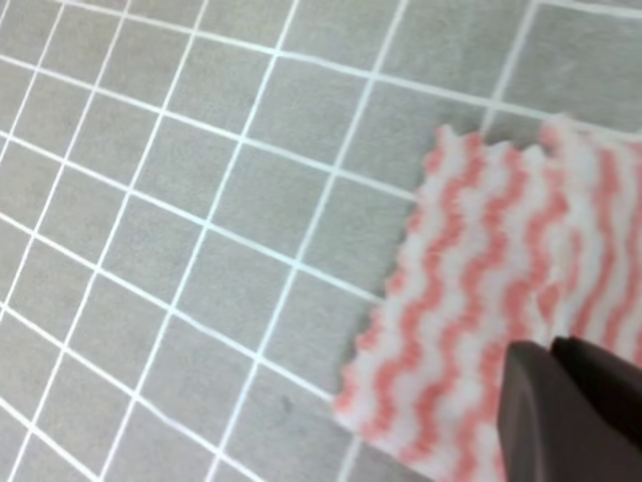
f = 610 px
(1) Looking at this photo, what's the depth of point (141, 437)? Roughly is fine.
Solution: Approximately 26 cm.
(2) Camera-to-point (162, 463) range? Roughly is fine.
Solution: Approximately 25 cm.
(3) Where along the depth axis is point (343, 280), counting from the camera? Roughly is fine.
Solution: Approximately 23 cm.
